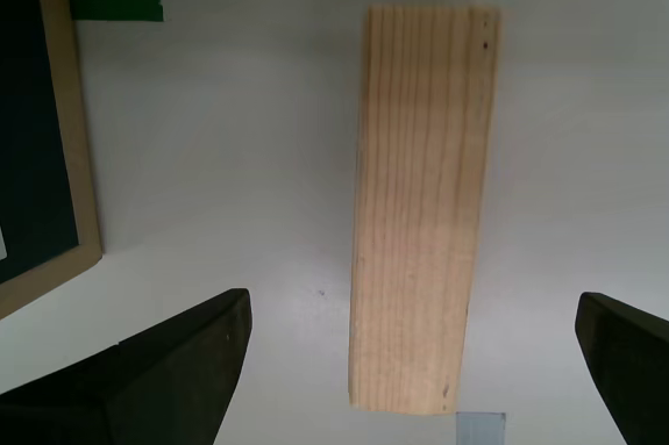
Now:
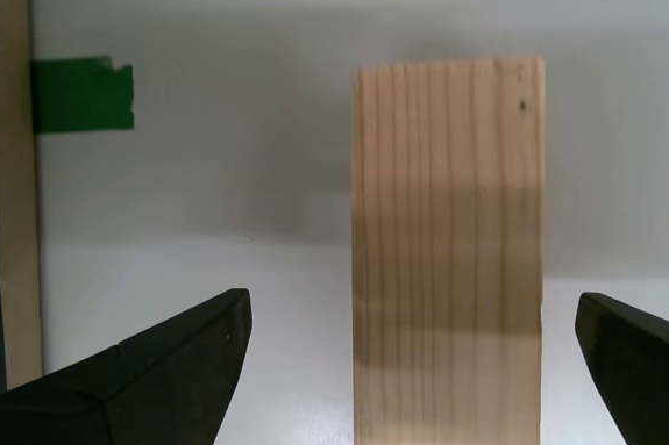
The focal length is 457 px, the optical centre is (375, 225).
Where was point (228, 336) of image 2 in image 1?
on the gripper
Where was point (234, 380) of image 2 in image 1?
on the gripper
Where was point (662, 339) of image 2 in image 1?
on the gripper
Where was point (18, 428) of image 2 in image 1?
on the gripper
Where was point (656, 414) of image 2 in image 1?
on the gripper
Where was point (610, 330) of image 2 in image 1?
on the gripper
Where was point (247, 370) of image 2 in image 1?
[263, 229]
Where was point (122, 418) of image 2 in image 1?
on the gripper
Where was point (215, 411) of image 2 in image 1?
on the gripper
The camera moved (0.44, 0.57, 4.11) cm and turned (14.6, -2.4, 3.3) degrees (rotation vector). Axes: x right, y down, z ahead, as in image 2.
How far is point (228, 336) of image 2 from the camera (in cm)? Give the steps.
Match in image 1: it moves with the camera, so can't triangulate
Estimated depth ≈ 9.4 cm
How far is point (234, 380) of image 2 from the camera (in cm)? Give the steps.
Match in image 1: it moves with the camera, so can't triangulate
Estimated depth ≈ 9.8 cm
